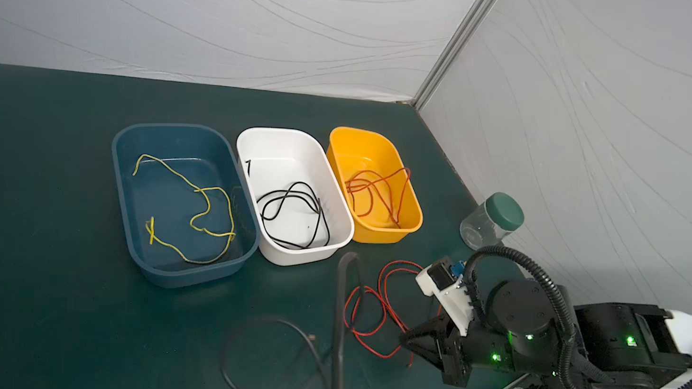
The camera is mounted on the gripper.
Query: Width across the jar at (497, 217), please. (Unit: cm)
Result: 8.0
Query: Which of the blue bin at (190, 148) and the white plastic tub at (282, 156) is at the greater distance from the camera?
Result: white plastic tub
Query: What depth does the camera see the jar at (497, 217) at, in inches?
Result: 25.7
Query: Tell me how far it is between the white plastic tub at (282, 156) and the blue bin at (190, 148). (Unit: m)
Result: 0.168
